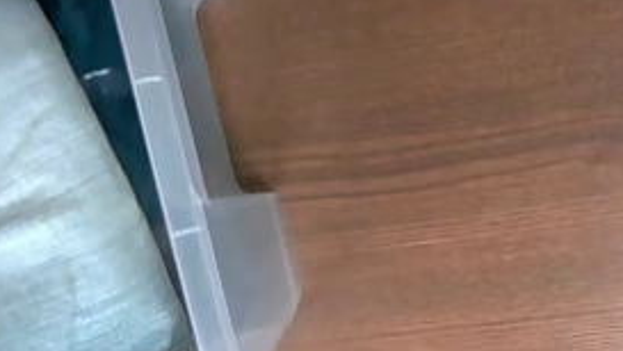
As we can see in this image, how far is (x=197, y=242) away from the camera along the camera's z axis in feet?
0.825

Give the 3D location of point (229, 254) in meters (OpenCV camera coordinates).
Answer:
(-0.029, 0.029, 0.284)

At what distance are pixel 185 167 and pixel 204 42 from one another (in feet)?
0.492

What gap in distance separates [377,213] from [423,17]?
0.100 metres

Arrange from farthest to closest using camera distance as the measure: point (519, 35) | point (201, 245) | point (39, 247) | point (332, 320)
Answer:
point (332, 320)
point (519, 35)
point (39, 247)
point (201, 245)

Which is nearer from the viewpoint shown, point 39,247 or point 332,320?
point 39,247

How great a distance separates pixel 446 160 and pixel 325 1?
0.100 metres

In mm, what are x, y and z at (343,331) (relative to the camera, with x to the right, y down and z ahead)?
(18, 80, 383)

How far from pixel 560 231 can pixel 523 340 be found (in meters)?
0.058

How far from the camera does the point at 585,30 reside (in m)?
0.338

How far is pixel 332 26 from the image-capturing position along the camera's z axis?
37.0cm

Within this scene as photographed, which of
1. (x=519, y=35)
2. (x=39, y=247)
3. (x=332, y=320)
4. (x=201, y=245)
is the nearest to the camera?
(x=201, y=245)

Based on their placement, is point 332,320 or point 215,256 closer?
point 215,256

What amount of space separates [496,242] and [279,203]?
0.111 m

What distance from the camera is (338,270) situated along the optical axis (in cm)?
38.1

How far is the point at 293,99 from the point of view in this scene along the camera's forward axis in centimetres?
37.8

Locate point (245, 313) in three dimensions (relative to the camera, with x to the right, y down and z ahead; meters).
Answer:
(-0.024, 0.052, 0.289)

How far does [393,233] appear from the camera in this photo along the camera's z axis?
14.63 inches

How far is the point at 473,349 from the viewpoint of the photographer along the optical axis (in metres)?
0.367

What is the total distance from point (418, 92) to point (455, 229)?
0.070 metres

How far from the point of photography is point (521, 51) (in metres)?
0.346

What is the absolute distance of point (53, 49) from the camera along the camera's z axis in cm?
31.0

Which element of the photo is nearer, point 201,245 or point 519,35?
point 201,245
